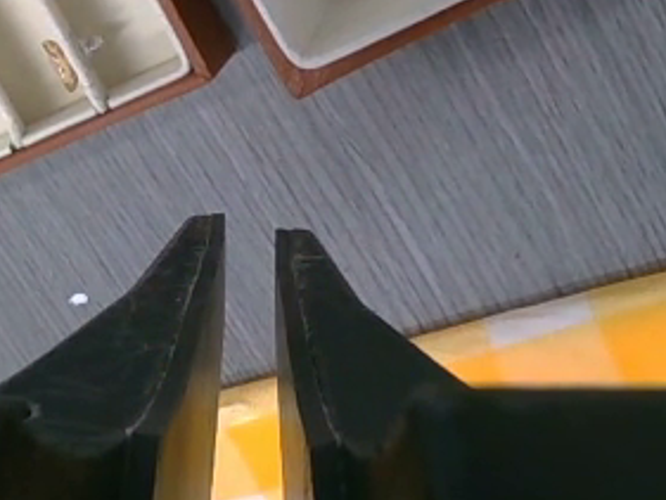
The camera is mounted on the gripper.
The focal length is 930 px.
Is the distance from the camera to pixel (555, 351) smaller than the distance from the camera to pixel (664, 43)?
No
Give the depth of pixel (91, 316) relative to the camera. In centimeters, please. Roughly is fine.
26
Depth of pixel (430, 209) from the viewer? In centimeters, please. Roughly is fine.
24
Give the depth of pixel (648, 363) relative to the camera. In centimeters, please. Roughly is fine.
24
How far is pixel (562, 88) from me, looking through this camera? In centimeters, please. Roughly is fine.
22
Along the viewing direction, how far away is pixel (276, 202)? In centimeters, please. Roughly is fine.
24
